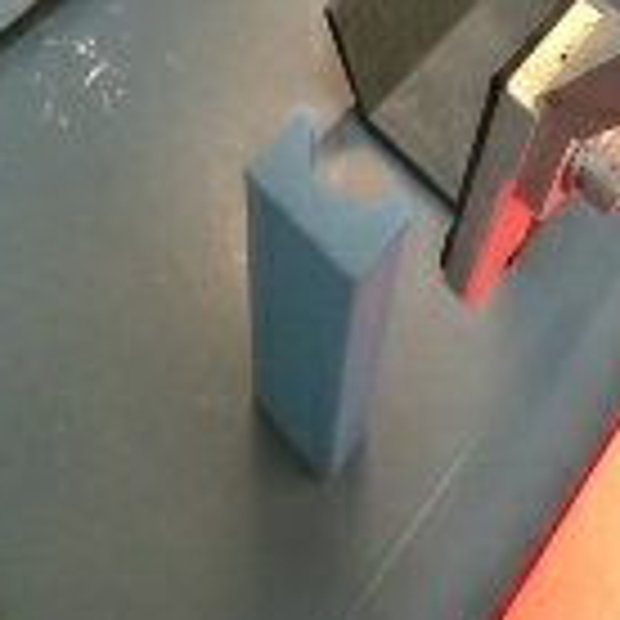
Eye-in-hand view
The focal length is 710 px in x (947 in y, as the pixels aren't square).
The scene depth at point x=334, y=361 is 7.7 inches.
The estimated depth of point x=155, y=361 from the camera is 10.5 inches.
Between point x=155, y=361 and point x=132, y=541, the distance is 2.0 inches.
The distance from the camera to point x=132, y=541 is 9.5 inches.
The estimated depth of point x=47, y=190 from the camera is 11.6 inches.
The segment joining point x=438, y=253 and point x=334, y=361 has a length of 4.3 inches.
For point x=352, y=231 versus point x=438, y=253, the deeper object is point x=438, y=253.
